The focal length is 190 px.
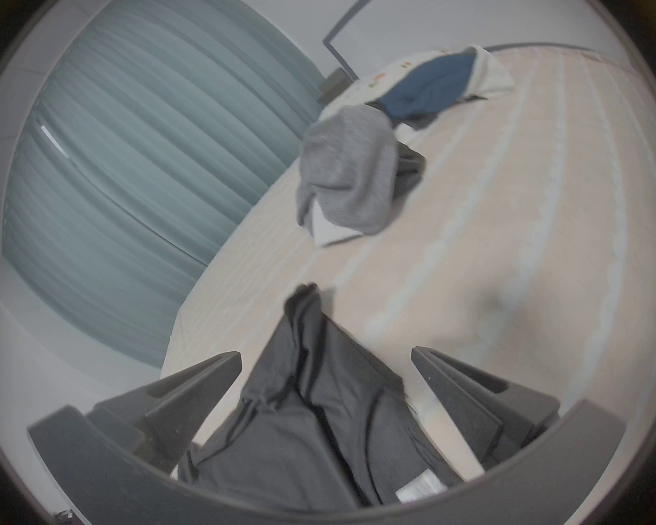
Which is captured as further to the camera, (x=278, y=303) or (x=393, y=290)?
(x=278, y=303)

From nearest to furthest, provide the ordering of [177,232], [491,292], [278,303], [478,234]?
1. [491,292]
2. [478,234]
3. [278,303]
4. [177,232]

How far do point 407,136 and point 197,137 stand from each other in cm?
131.8

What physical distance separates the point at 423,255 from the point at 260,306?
26.8 cm

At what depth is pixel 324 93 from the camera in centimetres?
107.9

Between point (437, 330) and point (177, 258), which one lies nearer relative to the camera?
point (437, 330)

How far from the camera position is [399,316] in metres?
0.150

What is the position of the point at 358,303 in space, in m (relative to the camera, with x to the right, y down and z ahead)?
(0.031, 0.041, 0.186)

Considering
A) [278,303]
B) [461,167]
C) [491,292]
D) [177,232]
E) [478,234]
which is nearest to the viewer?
[491,292]

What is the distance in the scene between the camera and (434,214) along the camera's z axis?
181 millimetres

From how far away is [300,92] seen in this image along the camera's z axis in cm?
107.9

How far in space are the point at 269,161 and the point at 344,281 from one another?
4.234 feet

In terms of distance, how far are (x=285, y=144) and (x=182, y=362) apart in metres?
1.382

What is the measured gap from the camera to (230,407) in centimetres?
21.2

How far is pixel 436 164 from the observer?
0.715 ft

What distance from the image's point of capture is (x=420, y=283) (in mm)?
153

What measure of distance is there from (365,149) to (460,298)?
0.577ft

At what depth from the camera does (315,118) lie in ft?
4.048

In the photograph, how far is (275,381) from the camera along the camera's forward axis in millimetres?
158

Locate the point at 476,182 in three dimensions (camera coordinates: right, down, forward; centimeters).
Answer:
(16.4, -8.7, 16.2)

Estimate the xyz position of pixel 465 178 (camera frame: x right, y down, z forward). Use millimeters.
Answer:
(159, -96, 174)

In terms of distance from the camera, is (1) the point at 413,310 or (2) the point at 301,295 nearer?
(1) the point at 413,310

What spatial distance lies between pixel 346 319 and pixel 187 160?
142.4cm
